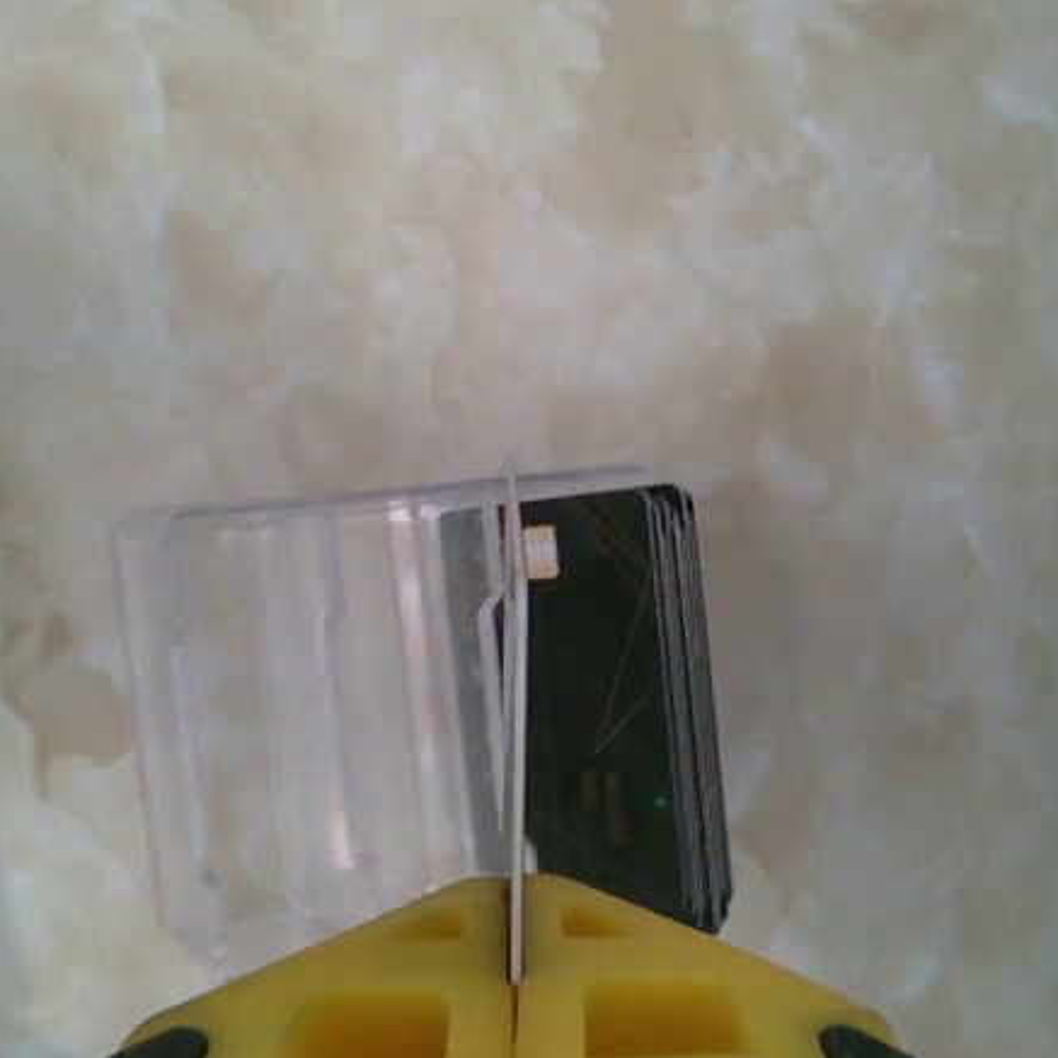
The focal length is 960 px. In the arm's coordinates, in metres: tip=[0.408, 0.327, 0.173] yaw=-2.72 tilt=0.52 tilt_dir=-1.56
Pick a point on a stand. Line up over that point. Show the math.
Stand: pixel (306, 705)
Going straight down, the gripper lands at: (362, 718)
Gap right in the image ≈ -0.015 m
Gap up in the image ≈ 0.004 m
Image right, in the arm's axes = (cos(yaw), sin(yaw)) = (cos(-2.72), sin(-2.72)) = (-0.912, -0.409)
Image up, in the arm's axes = (-sin(yaw), cos(yaw)) = (0.409, -0.912)
Move = gap right · image right + gap up · image up = -0.015 · (-0.912, -0.409) + 0.004 · (0.409, -0.912) = (0.015, 0.002) m
Goal = tip + move = (0.408, 0.327) + (0.015, 0.002) = (0.423, 0.329) m
Distance to move = √(0.015² + 0.002²) = 0.015 m
Lined up to begin with (within 0.02 m)? 0.015 < 0.02, so yes
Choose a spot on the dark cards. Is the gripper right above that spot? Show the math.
Dark cards: pixel (625, 705)
Going straight down, the gripper lands at: (362, 718)
Gap right in the image ≈ 0.048 m
Gap up in the image ≈ 0.010 m
Image right, in the arm's axes = (cos(yaw), sin(yaw)) = (cos(-2.72), sin(-2.72)) = (-0.912, -0.409)
Image up, in the arm's axes = (-sin(yaw), cos(yaw)) = (0.409, -0.912)
Move = gap right · image right + gap up · image up = 0.048 · (-0.912, -0.409) + 0.010 · (0.409, -0.912) = (-0.040, -0.029) m
Goal = tip + move = (0.408, 0.327) + (-0.040, -0.029) = (0.368, 0.298) m
Distance to move = √((-0.040)² + (-0.029)²) = 0.049 m
Lined up (within 0.02 m)? 0.049 ≥ 0.02, so no
